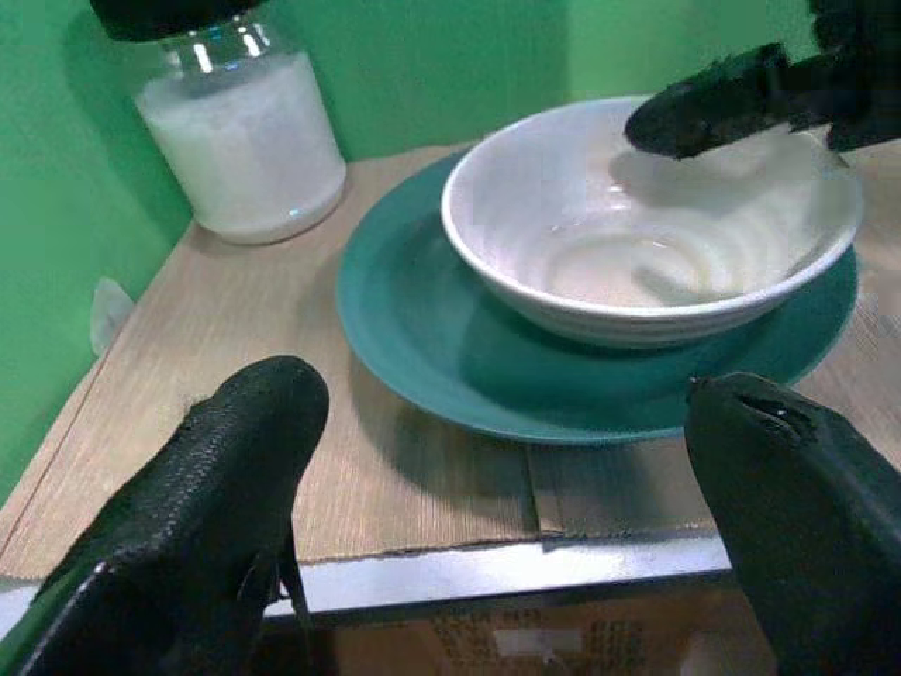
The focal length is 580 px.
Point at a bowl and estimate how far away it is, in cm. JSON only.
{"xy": [617, 245], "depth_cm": 27.1}
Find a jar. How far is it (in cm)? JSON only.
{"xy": [227, 97], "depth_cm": 30.7}
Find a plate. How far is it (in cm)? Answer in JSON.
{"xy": [424, 324], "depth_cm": 25.6}
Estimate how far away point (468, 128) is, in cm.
40.6
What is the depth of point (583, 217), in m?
0.279
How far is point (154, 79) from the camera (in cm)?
29.8
